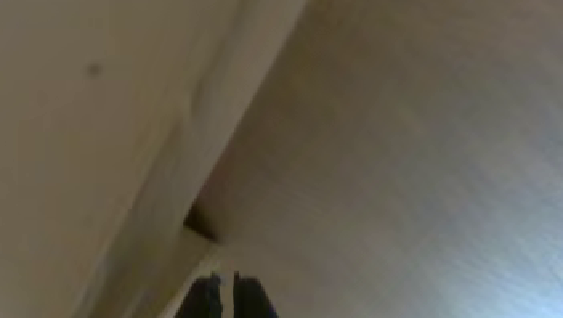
The nearer to the camera, of the point at 557,236 and the point at 324,315, is the point at 557,236.
From the look of it, the point at 151,175 is 178 mm from the camera.
The distance from the camera to the point at 77,227 is 191 mm.
